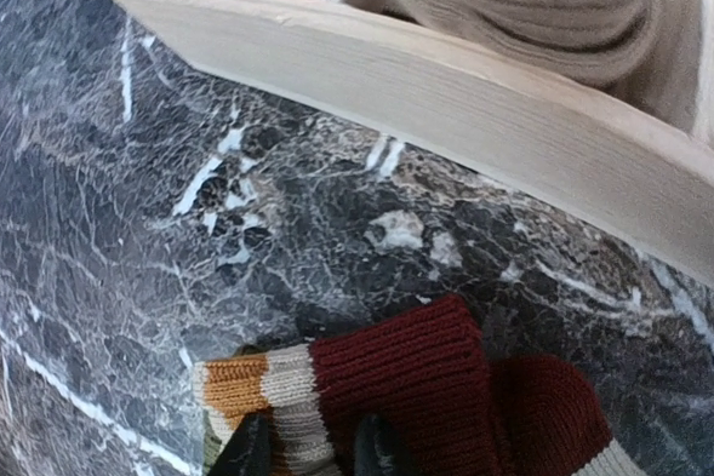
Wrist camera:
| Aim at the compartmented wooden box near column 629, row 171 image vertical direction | up |
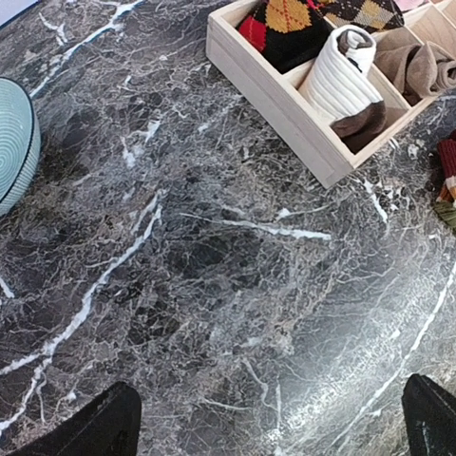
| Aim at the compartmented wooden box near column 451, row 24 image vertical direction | up |
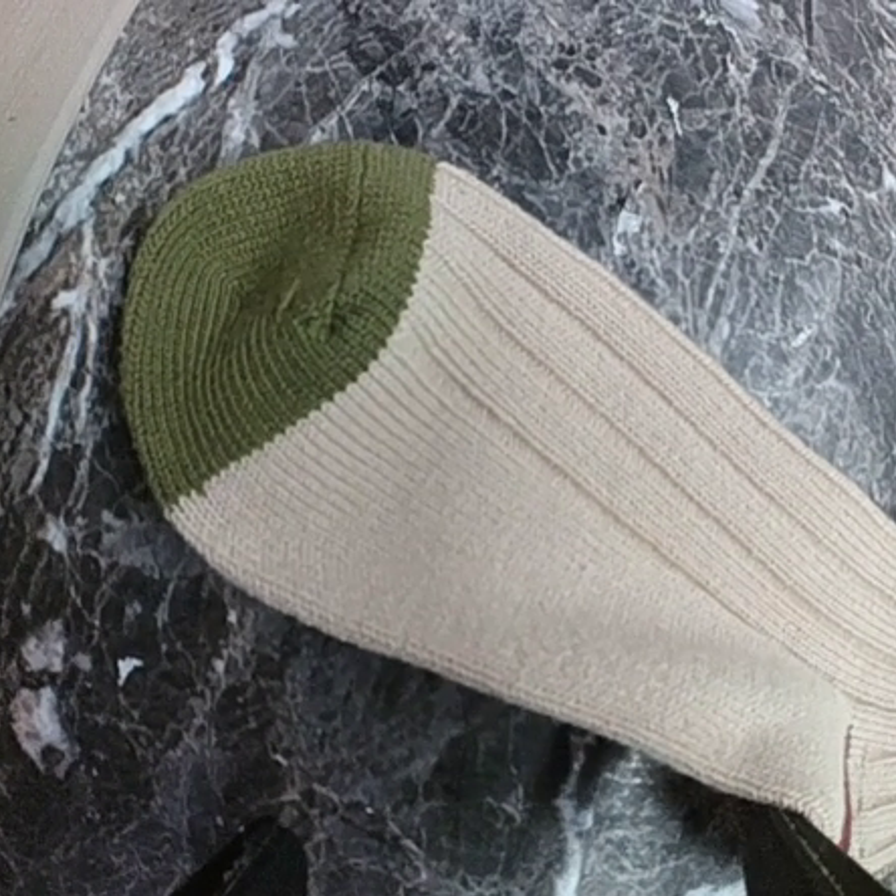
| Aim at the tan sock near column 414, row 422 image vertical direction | up |
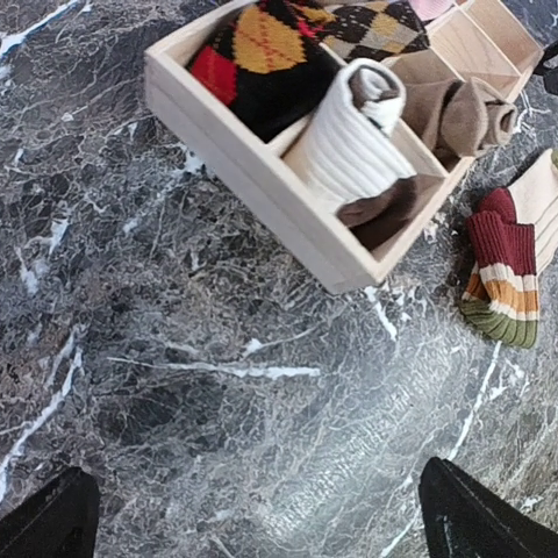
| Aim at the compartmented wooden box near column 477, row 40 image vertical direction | up |
